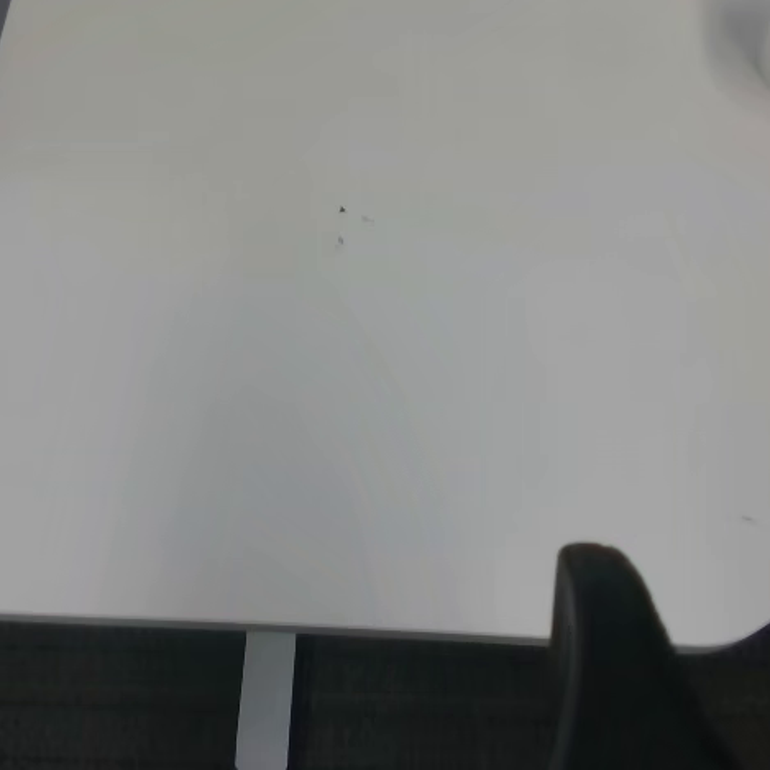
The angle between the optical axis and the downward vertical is 27 degrees.
